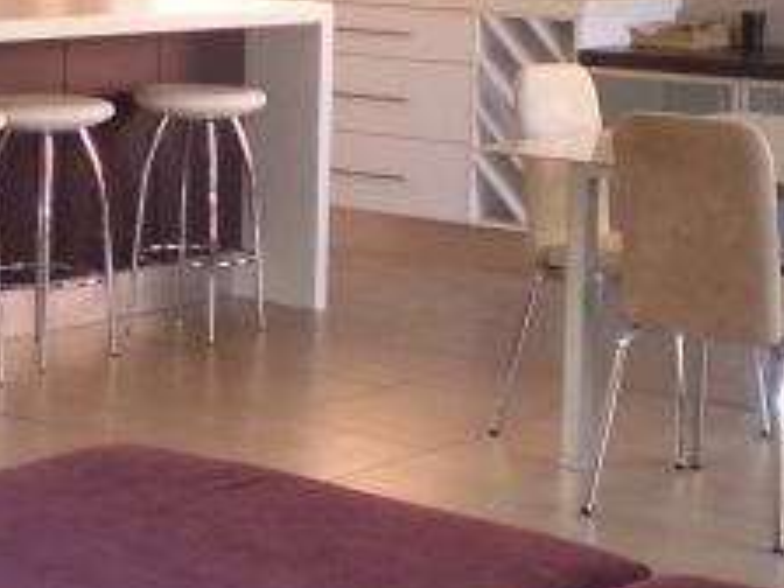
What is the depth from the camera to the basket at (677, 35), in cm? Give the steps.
Edge pixels: (631, 38), (736, 35)
Actual size across the view: about 34.0 cm
Size in the image = sqrt((736 - 631)^2 + (38 - 35)^2) = 105 px
Focal length: about 2330 px
Depth = focal length * actual size / size in the image = 2330 * 34.0 / 105 = 754.5 cm
